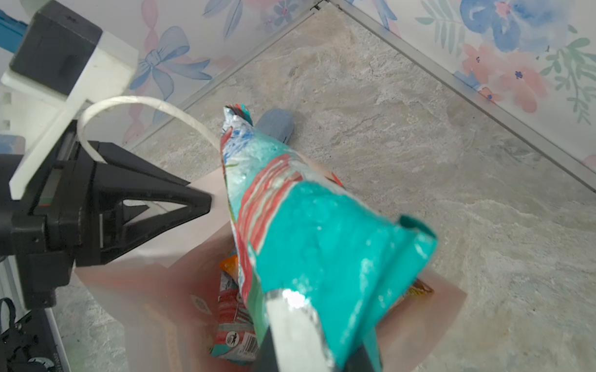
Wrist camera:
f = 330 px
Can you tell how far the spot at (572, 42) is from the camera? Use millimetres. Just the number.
379
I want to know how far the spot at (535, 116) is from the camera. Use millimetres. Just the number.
490
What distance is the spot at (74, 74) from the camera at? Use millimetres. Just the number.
164
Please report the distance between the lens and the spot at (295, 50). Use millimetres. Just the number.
643
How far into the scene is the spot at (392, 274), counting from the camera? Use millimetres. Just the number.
76
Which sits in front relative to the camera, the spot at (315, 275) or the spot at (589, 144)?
spot at (315, 275)
